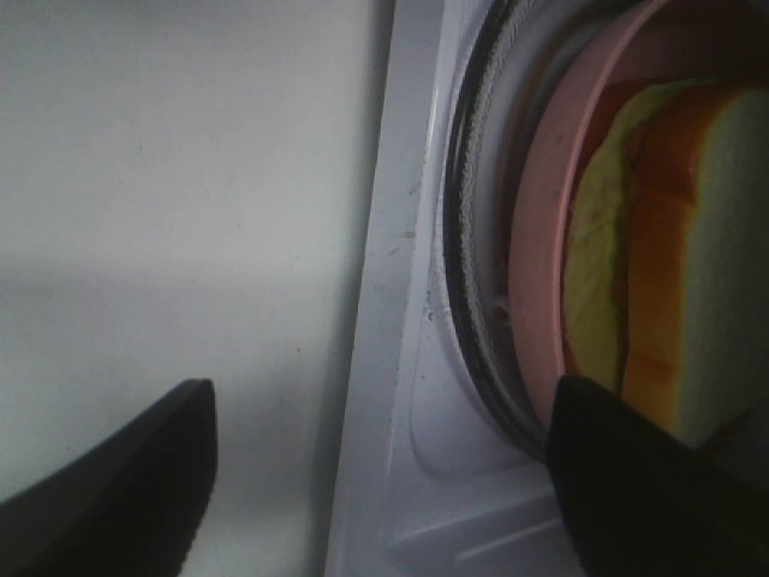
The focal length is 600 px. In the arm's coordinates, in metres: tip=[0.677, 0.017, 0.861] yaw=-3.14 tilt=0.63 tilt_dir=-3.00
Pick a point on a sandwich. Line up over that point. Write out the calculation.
Sandwich: pixel (674, 254)
Spot straight below the gripper: (188, 285)
Offset right in the picture ≈ 0.133 m
Offset up in the picture ≈ 0.012 m
Picture right, in the arm's axes = (cos(yaw), sin(yaw)) = (cos(-3.14), sin(-3.14)) = (-1.000, -0.002)
Picture up, in the arm's axes = (-sin(yaw), cos(yaw)) = (0.002, -1.000)
Move = offset right × picture right + offset up × picture up = 0.133 × (-1.000, -0.002) + 0.012 × (0.002, -1.000) = (-0.133, -0.012) m
New position = tip + move = (0.677, 0.017) + (-0.133, -0.012) = (0.544, 0.005) m
Length of the move = √((-0.133)² + (-0.012)²) = 0.134 m
Lined up before the move (within 0.02 m)? 0.134 ≥ 0.02, so no
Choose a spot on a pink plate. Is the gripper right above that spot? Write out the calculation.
Pink plate: pixel (538, 254)
Spot straight below the gripper: (188, 285)
Offset right in the picture ≈ 0.085 m
Offset up in the picture ≈ 0.015 m
Picture right, in the arm's axes = (cos(yaw), sin(yaw)) = (cos(-3.14), sin(-3.14)) = (-1.000, -0.002)
Picture up, in the arm's axes = (-sin(yaw), cos(yaw)) = (0.002, -1.000)
Move = offset right × picture right + offset up × picture up = 0.085 × (-1.000, -0.002) + 0.015 × (0.002, -1.000) = (-0.085, -0.015) m
New position = tip + move = (0.677, 0.017) + (-0.085, -0.015) = (0.592, 0.002) m
Length of the move = √((-0.085)² + (-0.015)²) = 0.086 m
Lined up (within 0.02 m)? 0.086 ≥ 0.02, so no
